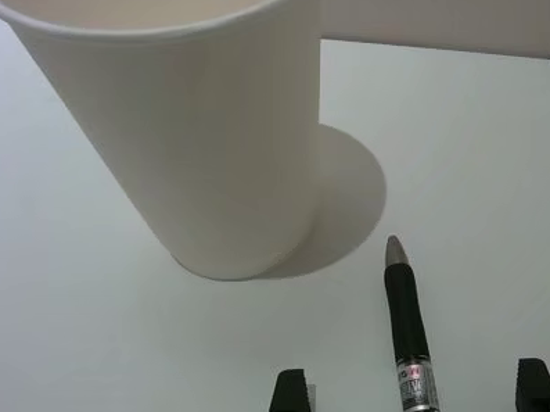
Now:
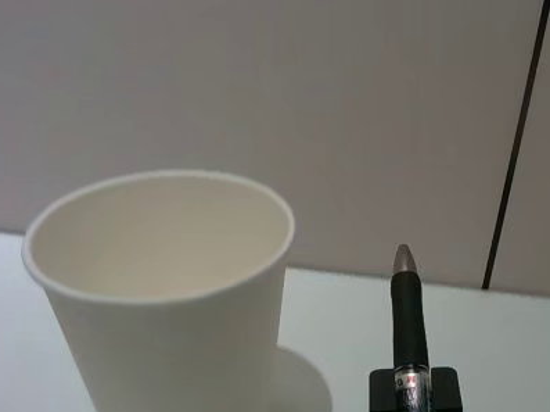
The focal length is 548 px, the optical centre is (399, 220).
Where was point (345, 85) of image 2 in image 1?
out of view
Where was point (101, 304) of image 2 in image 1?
[80, 42]
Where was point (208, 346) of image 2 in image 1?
[230, 100]
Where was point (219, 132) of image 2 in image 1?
out of view
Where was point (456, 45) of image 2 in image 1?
out of view
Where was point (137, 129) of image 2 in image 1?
out of view
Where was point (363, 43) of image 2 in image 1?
out of view
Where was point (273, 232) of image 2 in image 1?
out of view
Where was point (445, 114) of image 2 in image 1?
out of view
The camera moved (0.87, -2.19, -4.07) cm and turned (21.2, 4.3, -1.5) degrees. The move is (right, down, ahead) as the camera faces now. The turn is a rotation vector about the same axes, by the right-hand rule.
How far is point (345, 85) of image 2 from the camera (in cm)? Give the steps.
Same point in image 1: out of view, so can't triangulate
Depth ≈ 31.0 cm
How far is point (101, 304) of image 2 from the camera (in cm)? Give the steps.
Same point in image 1: (80, 42)
Lens distortion: small
Corrected for the turn = (80, 42) rotated by (-21.2, -4.3, 1.5) degrees = (43, 239)
Disparity in y = 239 − 304 = -65 px
Pixels from centre = 239 − 220 = 19 px
Depth = (focal length × move down − pixels from centre × move ahead) ÷ disparity = (548 × (-2.19) − 19 × (-4.07)) ÷ (-65) = (-1200.12 − (-77.33)) ÷ (-65) = -1122.79 ÷ (-65) = 17.3 cm
